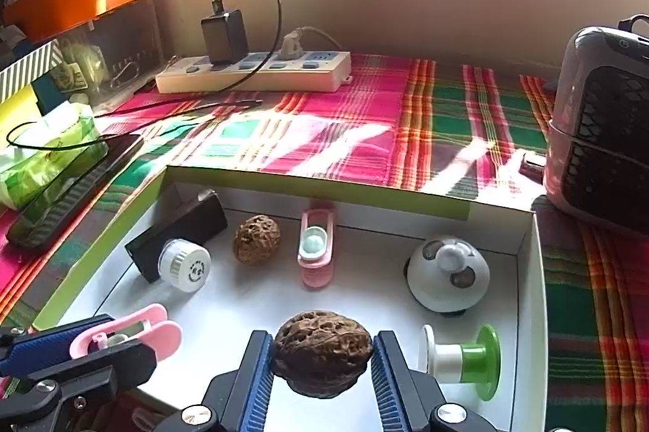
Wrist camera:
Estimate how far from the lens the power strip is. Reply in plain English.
It's about 378 millimetres away.
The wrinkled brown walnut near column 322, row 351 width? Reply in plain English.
I'd estimate 29 millimetres.
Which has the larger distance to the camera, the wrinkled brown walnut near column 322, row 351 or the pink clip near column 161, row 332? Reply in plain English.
The pink clip sits farther back.
